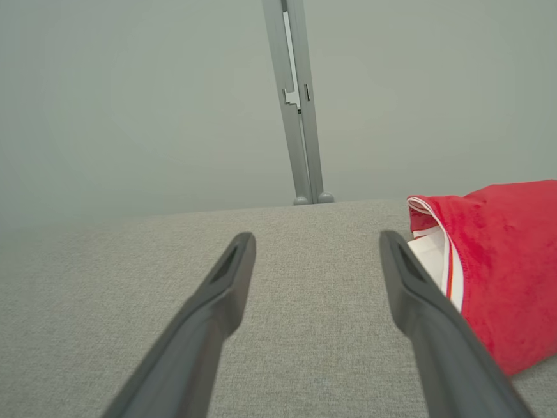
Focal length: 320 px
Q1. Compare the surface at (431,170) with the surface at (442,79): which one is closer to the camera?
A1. The surface at (442,79)

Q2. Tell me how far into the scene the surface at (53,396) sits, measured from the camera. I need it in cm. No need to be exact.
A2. 24 cm

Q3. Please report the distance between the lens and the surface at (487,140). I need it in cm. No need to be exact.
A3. 53 cm

